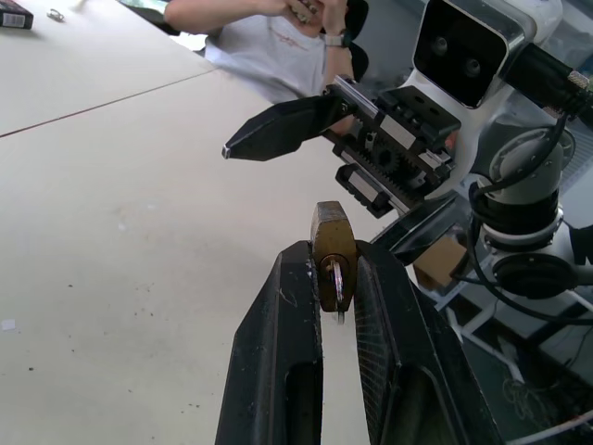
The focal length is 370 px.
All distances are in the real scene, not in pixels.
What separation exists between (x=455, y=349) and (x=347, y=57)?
3.015 feet

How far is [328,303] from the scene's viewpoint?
3.55 inches

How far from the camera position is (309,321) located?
0.065 metres

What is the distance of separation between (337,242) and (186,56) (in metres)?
0.632

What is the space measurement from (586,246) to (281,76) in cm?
82.4

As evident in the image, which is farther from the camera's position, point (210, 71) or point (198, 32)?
point (198, 32)

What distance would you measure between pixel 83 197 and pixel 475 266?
0.317m

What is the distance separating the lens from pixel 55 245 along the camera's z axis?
20.7 centimetres

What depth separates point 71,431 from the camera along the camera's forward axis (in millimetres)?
144

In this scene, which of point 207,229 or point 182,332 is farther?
point 207,229

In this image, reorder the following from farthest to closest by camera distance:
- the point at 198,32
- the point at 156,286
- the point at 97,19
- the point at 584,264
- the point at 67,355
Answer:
the point at 198,32
the point at 97,19
the point at 584,264
the point at 156,286
the point at 67,355

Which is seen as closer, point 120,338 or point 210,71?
point 120,338

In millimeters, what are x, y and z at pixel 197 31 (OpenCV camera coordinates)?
(-243, -489, 906)

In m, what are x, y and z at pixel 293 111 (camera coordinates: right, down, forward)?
(-0.001, -0.053, 0.169)

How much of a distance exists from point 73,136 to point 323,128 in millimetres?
217

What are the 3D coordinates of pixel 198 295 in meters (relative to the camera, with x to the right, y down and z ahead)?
(-0.061, 0.045, 0.233)

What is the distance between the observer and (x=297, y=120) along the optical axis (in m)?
0.174

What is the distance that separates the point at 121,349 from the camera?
18.2 centimetres

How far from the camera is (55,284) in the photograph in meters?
0.190

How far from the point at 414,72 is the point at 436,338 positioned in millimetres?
157

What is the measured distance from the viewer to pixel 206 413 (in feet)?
0.587

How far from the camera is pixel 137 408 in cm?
16.4

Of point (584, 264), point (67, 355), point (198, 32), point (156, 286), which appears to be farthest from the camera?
point (198, 32)
